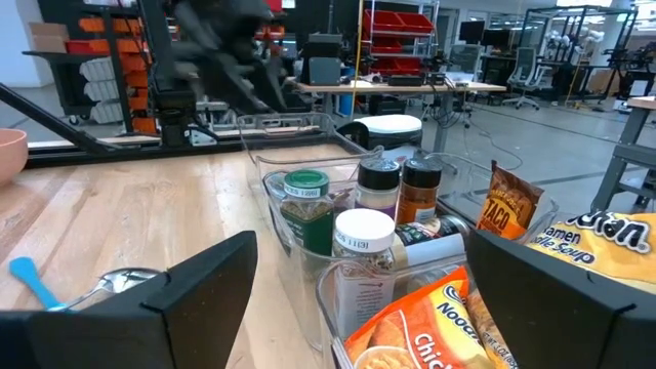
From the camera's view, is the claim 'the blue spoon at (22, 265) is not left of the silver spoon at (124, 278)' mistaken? Yes.
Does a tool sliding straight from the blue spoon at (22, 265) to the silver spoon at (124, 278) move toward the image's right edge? Yes.
